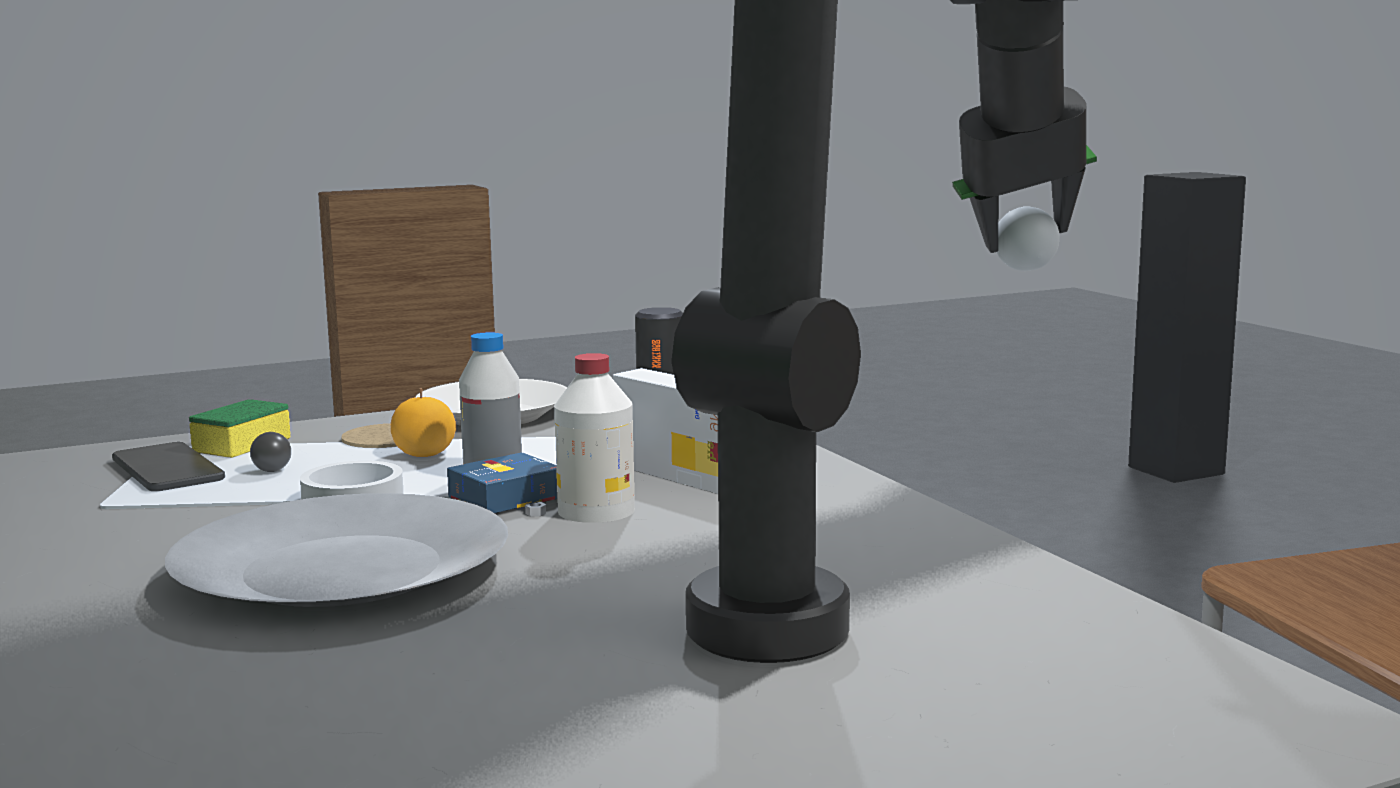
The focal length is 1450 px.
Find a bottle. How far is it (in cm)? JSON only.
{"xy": [594, 445], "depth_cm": 125.7}
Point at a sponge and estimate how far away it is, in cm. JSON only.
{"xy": [237, 426], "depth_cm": 148.9}
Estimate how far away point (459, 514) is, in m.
1.238
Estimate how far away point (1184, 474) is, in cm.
403.6
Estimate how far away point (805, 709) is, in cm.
90.2
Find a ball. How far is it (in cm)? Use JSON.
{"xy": [270, 451], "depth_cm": 141.4}
